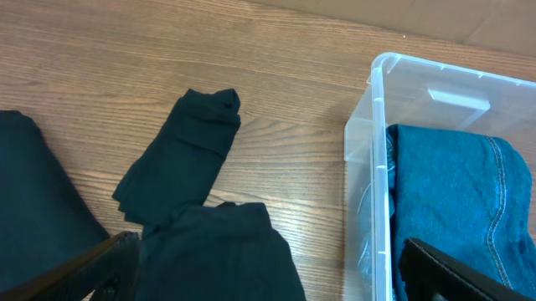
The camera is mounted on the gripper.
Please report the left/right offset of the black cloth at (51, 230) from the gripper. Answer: Left 8.9 inches.
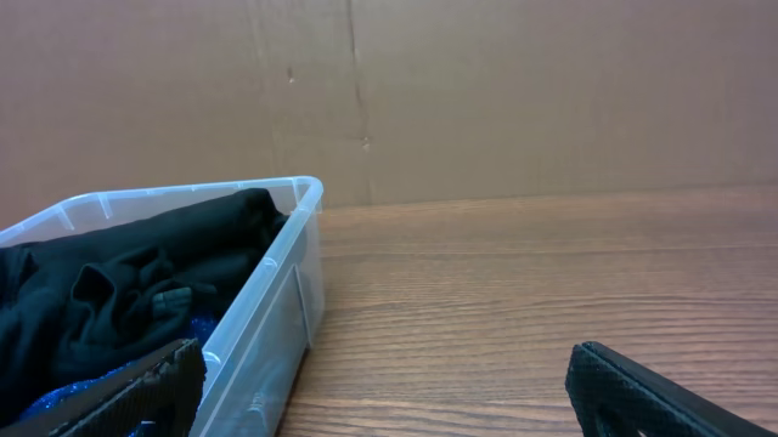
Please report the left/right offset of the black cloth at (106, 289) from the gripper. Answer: Left 5.9 inches.
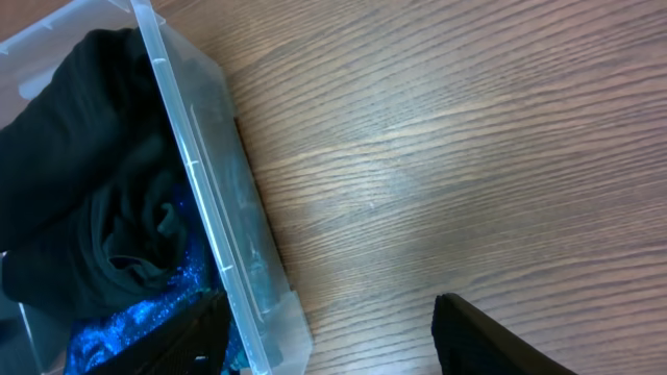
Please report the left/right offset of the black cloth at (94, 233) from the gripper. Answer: Left 6.9 inches.
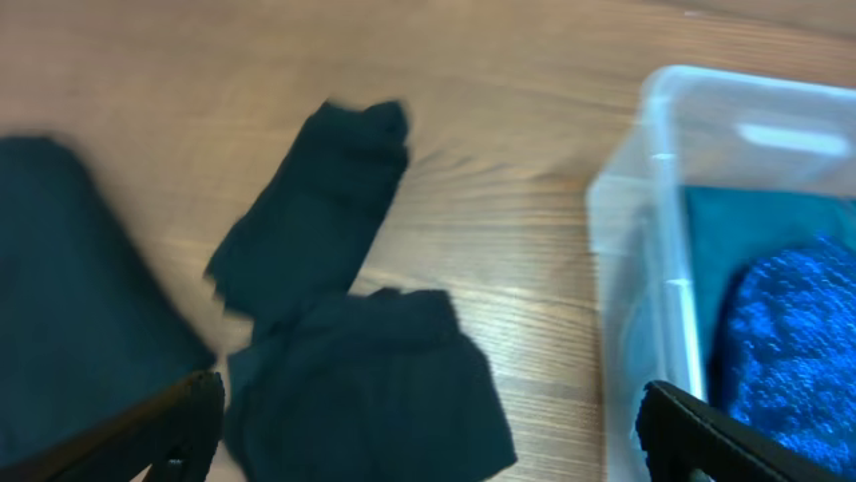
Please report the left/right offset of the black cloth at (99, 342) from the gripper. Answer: Left 8.4 inches.
